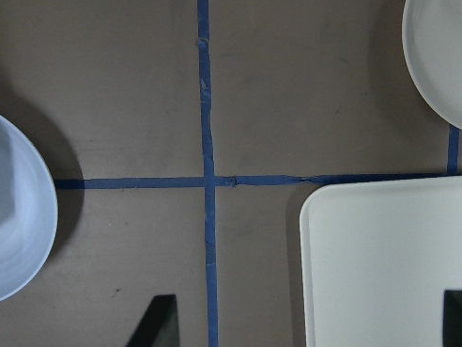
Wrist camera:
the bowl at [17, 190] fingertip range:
36 cm
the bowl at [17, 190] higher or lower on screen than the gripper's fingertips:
higher
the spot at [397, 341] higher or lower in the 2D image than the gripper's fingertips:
lower
